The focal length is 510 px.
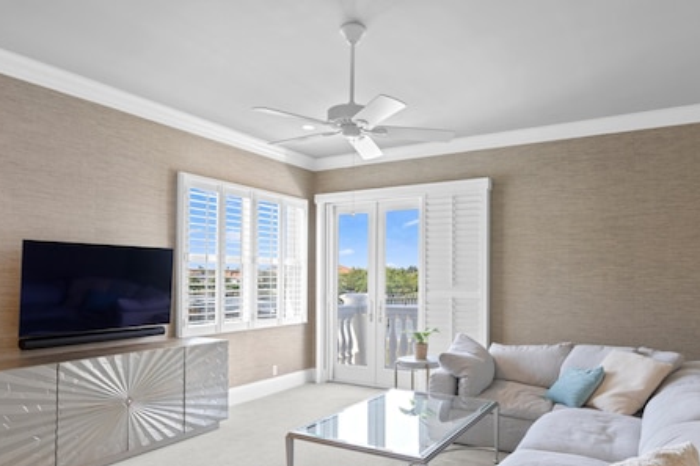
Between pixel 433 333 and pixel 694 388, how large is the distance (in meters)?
2.78

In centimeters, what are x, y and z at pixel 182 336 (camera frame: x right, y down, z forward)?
(-148, 93, 460)

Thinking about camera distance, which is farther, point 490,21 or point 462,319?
point 462,319

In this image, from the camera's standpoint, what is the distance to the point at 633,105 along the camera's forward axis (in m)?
4.23

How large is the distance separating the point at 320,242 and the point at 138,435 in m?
3.04

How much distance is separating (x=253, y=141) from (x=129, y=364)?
2.65 meters

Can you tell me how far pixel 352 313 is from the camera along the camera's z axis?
239 inches

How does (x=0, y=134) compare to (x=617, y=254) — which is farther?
(x=617, y=254)

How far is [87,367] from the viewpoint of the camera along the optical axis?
3415 mm

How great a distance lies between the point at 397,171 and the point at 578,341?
2603 mm

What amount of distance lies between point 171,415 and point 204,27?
2759 mm

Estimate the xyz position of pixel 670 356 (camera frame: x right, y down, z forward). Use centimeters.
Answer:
(231, 89, 350)

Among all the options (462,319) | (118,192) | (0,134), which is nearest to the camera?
(0,134)

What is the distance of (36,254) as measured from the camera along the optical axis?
11.4 ft

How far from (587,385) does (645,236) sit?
162 cm

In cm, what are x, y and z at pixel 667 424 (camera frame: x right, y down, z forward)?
(152, 91, 230)

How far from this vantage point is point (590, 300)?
177 inches

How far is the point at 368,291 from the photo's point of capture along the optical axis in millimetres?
5950

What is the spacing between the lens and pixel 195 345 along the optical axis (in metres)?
4.18

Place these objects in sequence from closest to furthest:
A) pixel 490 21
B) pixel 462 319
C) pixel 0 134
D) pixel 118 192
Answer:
pixel 490 21, pixel 0 134, pixel 118 192, pixel 462 319

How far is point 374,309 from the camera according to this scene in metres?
5.87

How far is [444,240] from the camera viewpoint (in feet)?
17.5

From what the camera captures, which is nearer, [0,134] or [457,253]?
[0,134]
